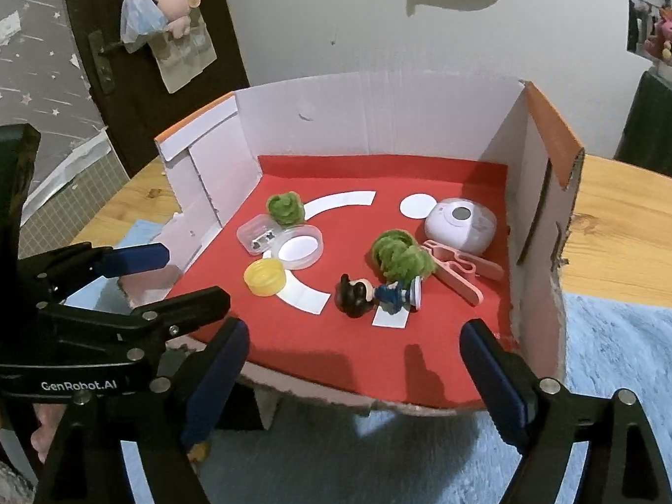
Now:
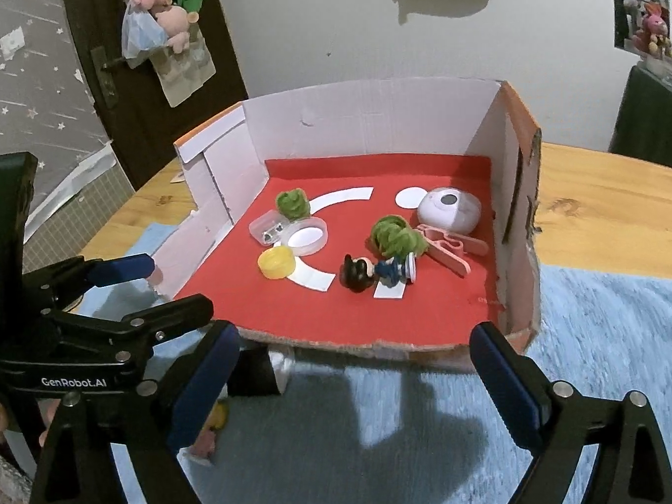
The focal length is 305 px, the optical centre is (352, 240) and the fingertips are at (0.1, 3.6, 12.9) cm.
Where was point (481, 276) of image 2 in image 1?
[494, 305]
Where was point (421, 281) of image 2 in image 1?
[427, 308]
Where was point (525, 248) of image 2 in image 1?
[548, 280]
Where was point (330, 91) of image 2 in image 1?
[331, 82]
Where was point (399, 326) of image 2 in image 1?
[401, 360]
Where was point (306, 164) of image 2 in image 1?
[304, 162]
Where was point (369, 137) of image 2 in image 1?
[373, 135]
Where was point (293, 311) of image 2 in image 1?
[281, 335]
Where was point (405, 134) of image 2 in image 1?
[412, 134]
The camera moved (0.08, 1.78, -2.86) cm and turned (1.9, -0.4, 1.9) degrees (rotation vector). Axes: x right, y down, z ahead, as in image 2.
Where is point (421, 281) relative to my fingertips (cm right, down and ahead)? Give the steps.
Match in image 1: (427, 308)
Lens distortion: small
Without the rotation = (427, 308) rotated by (-1.9, 0.4, -1.9) degrees = (432, 316)
Disparity in y = 316 - 281 = 35 px
Pixels from centre = 316 - 240 = 76 px
Depth = (focal length * move down - pixels from centre * move ahead) / disparity = (305 * 1.78 - 76 * (-2.86)) / 35 = (542.9 - (-217.36)) / 35 = 760.26 / 35 = 21.7 cm
Right of the camera = (x - centre x) * depth / focal length = (421 - 352) * 21.7 / 305 = 4.9 cm
Down from the camera = (y - centre y) * depth / focal length = (281 - 240) * 21.7 / 305 = 2.9 cm
Offset = (right, down, depth) - fingertips = (4.9, 2.9, 21.7) - (0.1, 3.6, 12.9) = (4.8, -0.7, 8.8) cm
Is that point where the fingertips would close? no
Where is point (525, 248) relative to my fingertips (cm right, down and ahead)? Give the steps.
Match in image 1: (548, 280)
Lens distortion: too large to triangulate
Depth: about 16.2 cm
Right of the camera: about 10.3 cm
Down from the camera: about 0.5 cm
Offset = (right, down, depth) - fingertips = (10.3, 0.5, 16.2) - (0.1, 3.6, 12.9) = (10.2, -3.1, 3.3) cm
Is that point where the fingertips would close? no
